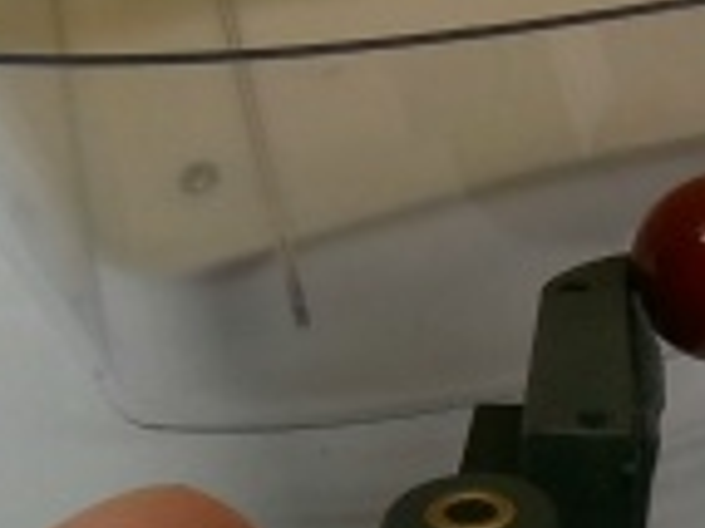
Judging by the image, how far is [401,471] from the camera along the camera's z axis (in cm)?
14.3

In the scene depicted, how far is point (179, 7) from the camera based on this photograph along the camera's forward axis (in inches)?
7.95

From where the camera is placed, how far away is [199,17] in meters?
0.200

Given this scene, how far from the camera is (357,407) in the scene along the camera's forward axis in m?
0.147

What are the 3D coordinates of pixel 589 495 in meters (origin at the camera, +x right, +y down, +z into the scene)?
(0.017, 0.017, 0.074)

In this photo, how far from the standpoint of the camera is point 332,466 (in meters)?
0.147

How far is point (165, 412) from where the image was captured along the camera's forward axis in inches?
5.96

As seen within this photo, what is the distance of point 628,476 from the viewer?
0.240 ft

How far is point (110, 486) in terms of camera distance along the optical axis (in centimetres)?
15.0

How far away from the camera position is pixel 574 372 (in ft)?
0.272
